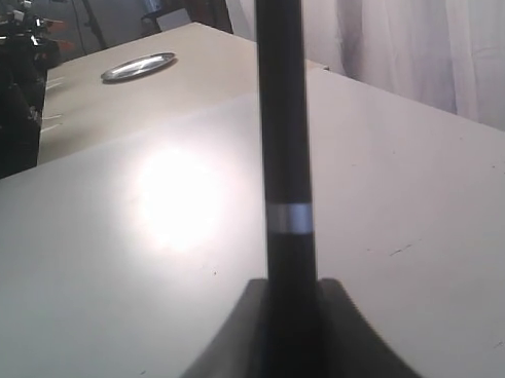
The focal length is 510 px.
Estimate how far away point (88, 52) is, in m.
2.67
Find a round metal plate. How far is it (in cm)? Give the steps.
Location: (144, 66)
Edge pixels: (101, 78), (175, 57)
Apparent span = sqrt((175 - 101)**2 + (78 - 57)**2) = 77 px
Physical span ~ 24.1 cm
Depth = focal length * physical span / apparent span = 510 * 24.1 / 77 = 159.6 cm
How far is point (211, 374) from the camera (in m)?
0.08
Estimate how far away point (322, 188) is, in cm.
67.9
